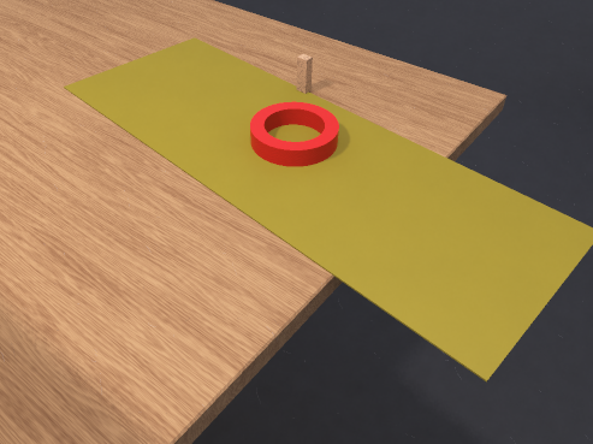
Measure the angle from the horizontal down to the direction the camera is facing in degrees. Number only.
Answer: 43
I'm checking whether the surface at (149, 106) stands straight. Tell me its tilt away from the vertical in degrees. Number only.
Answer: 90
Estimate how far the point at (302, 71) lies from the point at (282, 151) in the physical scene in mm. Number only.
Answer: 179
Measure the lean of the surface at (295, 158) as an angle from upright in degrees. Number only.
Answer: 0
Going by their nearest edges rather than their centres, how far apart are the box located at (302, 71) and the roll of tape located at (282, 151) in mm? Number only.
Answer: 65
